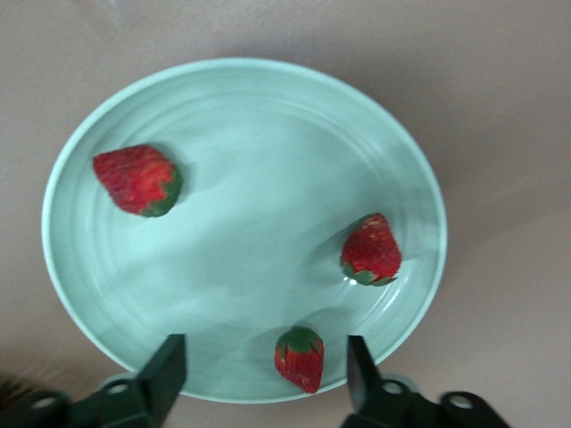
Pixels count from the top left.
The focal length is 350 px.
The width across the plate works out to 190 millimetres.
